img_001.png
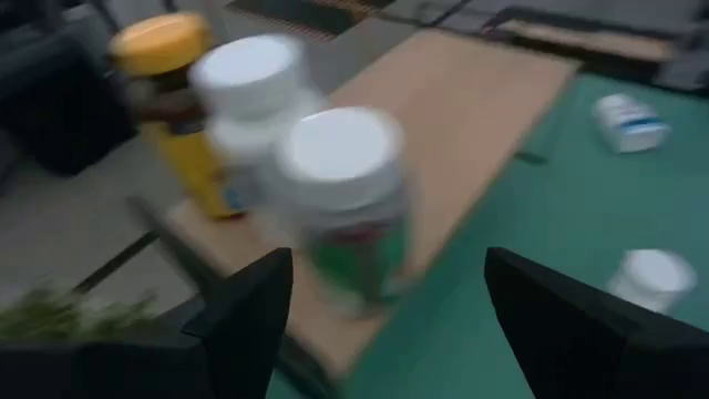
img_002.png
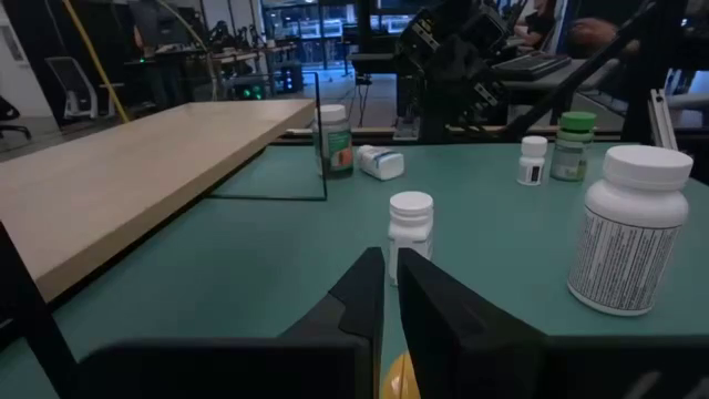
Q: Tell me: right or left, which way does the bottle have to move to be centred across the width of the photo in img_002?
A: left
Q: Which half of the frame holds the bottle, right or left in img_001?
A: left
